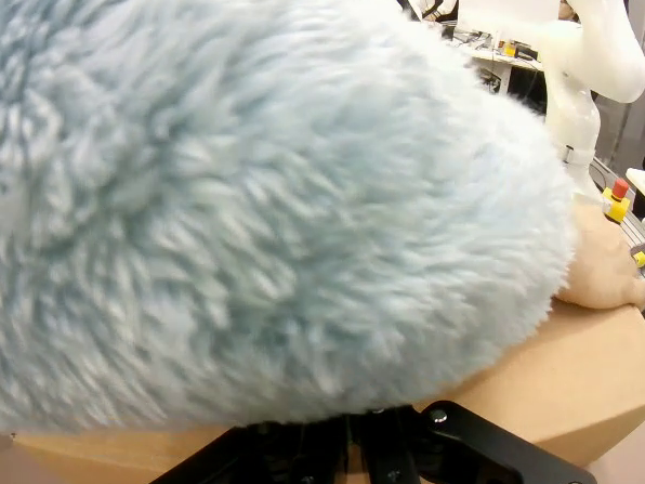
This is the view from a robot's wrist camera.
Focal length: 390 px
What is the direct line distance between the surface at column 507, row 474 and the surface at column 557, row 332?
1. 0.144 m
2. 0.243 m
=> 1
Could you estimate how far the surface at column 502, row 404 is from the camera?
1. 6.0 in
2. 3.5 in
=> 1
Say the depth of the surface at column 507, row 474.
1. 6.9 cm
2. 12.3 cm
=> 1
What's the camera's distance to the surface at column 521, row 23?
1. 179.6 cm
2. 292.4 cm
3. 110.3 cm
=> 1
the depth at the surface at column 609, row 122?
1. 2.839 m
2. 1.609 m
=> 1
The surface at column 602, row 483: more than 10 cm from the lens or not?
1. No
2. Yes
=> 2
